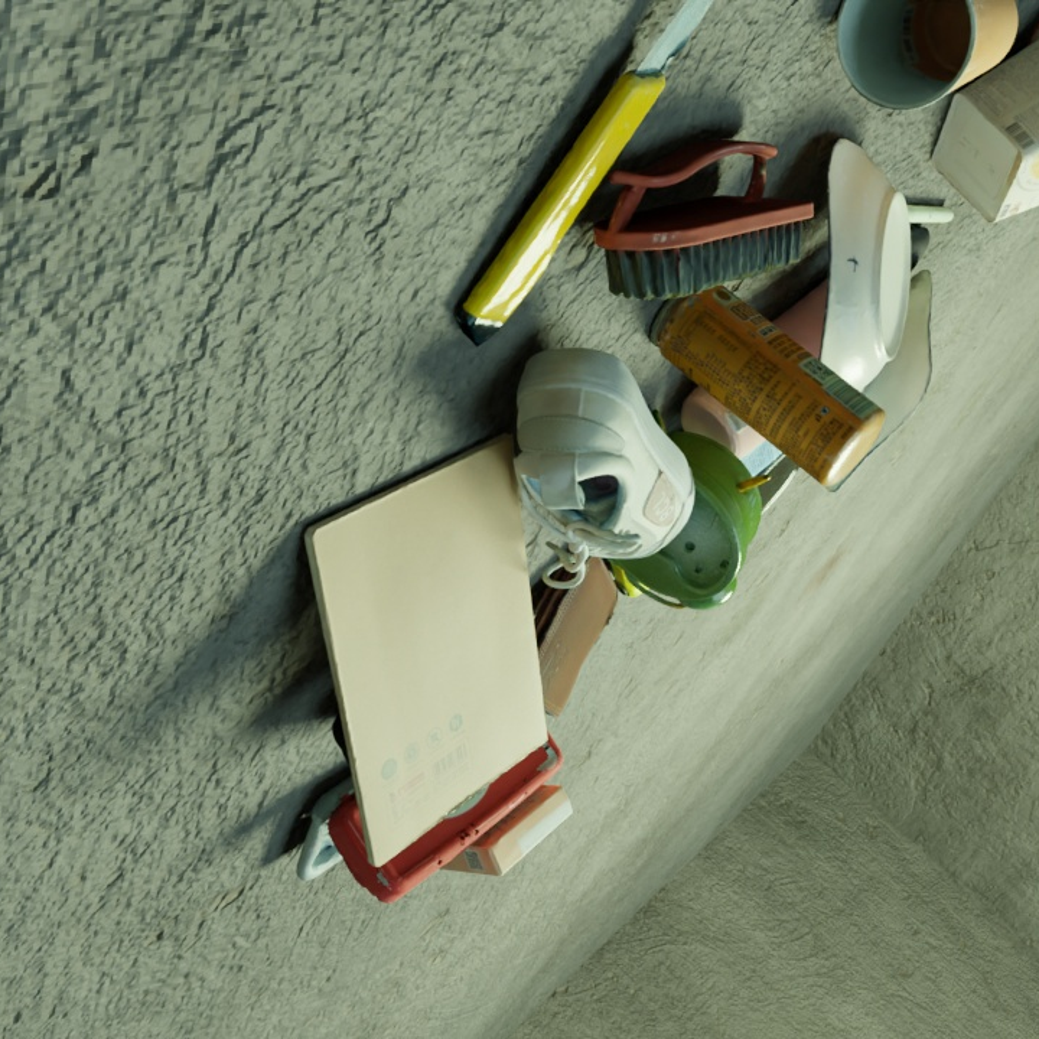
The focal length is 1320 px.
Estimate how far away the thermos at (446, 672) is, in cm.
82.4
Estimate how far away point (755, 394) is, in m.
0.778
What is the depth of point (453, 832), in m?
0.933
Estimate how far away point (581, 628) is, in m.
0.985
